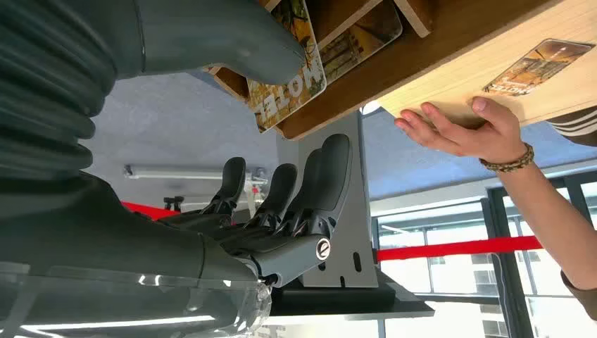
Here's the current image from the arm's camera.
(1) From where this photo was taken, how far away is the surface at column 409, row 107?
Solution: Close to 13.8 inches.
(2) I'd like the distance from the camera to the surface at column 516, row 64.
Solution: 10.9 inches, roughly.
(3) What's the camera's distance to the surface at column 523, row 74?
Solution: It's 11.3 inches away.
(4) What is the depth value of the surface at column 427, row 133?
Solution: Roughly 14.0 inches.
